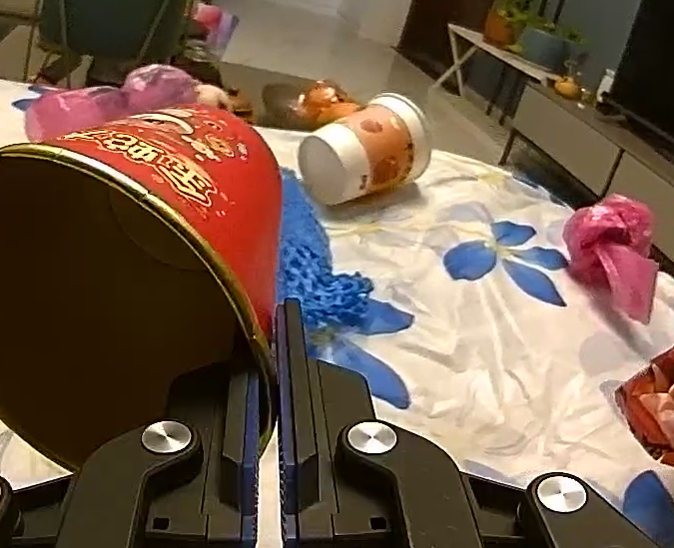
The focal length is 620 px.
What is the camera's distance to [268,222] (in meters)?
0.130

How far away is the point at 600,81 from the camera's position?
8.275 feet

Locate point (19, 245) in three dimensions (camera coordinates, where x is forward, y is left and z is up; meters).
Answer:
(0.125, 0.071, 0.005)

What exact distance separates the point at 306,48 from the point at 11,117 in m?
3.372

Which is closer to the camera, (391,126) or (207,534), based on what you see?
(207,534)

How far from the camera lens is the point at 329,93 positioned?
97.2 centimetres

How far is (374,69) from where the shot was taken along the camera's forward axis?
11.570ft

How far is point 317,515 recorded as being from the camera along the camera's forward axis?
0.076 metres

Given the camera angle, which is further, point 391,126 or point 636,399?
point 391,126

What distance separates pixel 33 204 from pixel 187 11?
61.2cm

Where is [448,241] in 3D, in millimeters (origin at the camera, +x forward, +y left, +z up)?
(397, -74, 20)

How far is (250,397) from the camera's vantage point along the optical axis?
9.5cm

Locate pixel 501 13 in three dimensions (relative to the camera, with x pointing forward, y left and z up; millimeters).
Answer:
(2714, -837, 1239)

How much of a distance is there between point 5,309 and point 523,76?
9.802ft

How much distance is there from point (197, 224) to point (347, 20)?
4942 mm

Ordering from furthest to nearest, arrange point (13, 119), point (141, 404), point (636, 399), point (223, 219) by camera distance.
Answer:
point (13, 119), point (636, 399), point (141, 404), point (223, 219)

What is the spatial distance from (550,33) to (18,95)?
2.662m

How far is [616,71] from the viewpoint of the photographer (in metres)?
2.416

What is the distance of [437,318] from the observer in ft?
1.077

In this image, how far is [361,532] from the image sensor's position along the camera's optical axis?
7.4cm

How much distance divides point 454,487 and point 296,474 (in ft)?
0.070

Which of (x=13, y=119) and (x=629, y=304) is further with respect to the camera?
(x=13, y=119)

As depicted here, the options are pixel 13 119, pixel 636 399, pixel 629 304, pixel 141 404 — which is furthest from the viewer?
pixel 13 119
